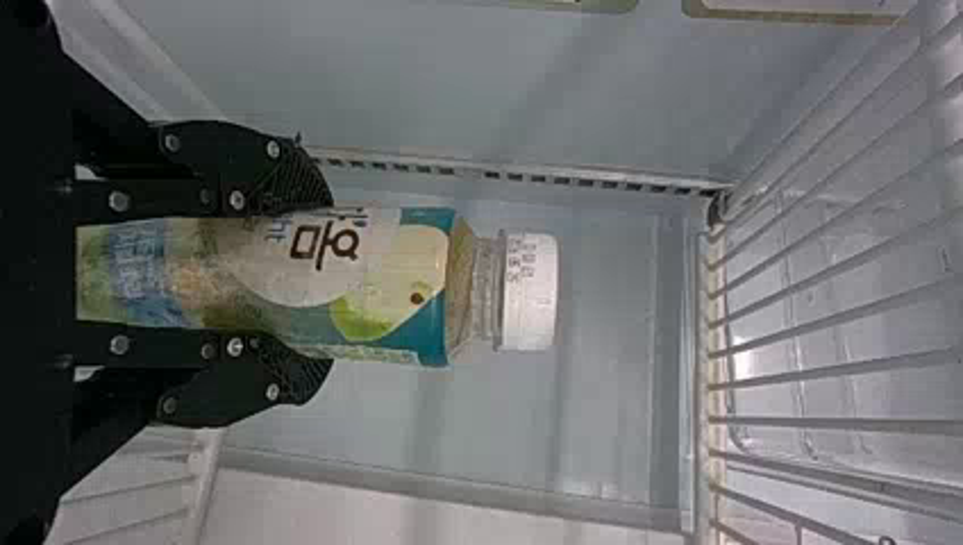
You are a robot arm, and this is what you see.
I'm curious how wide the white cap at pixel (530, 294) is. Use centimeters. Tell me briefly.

The white cap at pixel (530, 294) is roughly 1.5cm across.

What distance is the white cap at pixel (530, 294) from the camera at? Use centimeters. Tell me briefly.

The camera is separated from the white cap at pixel (530, 294) by 14.1cm.

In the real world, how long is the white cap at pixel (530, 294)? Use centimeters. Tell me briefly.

Along its longest axis, the white cap at pixel (530, 294) measures 3.4cm.

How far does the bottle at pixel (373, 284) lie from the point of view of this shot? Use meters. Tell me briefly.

The estimated depth of the bottle at pixel (373, 284) from the camera is 0.140m.

